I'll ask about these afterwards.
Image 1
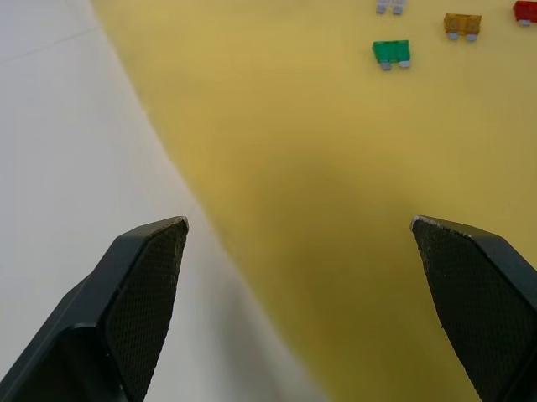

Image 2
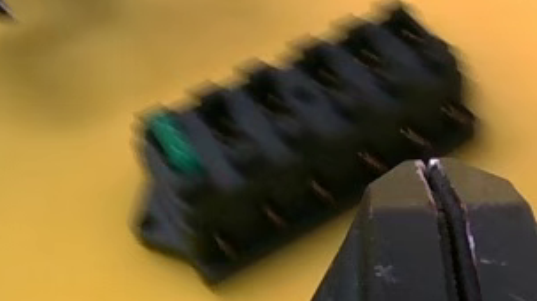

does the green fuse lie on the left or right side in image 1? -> right
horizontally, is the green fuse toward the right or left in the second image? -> left
